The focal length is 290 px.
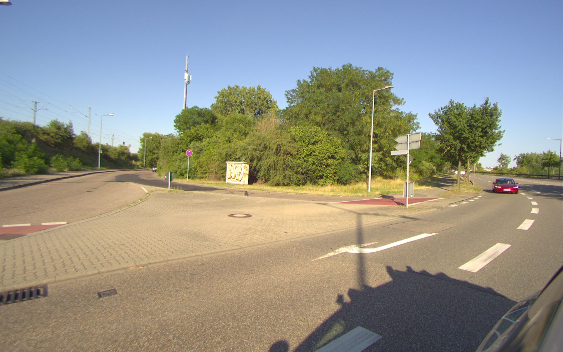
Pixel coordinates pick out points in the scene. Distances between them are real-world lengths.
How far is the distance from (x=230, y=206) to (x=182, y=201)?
232 cm

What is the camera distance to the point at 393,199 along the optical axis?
18577mm

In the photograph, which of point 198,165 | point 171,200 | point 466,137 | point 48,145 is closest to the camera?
point 171,200

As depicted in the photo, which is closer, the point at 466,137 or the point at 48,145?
the point at 466,137

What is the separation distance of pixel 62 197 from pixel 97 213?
447 cm

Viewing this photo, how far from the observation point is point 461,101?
25997mm

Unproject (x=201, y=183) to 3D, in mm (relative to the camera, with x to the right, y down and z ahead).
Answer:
(-6638, 885, 25204)

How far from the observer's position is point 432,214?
37.1 ft

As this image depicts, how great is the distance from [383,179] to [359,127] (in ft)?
25.9

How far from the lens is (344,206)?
12.8 meters

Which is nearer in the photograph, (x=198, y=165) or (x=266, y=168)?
(x=266, y=168)

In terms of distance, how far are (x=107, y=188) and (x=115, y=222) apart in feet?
33.5

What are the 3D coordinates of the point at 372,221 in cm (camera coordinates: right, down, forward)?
(298, 148, 913)

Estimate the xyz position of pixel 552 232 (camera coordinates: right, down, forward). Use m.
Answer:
(7.74, 1.62, 8.20)

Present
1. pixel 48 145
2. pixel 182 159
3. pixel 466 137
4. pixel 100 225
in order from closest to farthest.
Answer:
pixel 100 225, pixel 466 137, pixel 182 159, pixel 48 145

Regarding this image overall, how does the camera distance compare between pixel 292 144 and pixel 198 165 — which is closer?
pixel 292 144

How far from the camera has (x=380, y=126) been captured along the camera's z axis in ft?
106

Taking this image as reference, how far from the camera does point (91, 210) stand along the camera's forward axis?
9.28 meters

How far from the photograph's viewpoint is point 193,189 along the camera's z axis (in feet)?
61.8

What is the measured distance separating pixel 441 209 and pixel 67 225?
1385cm

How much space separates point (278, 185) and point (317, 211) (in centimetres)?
1495

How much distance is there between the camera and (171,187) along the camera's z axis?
61.7ft

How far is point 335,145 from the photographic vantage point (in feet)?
89.3
